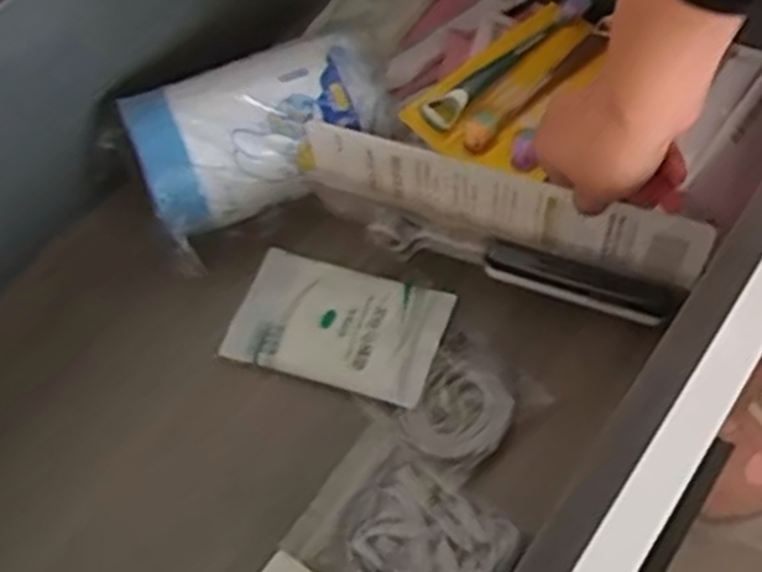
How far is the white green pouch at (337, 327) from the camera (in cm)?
53.9
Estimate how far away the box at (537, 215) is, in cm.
51.8
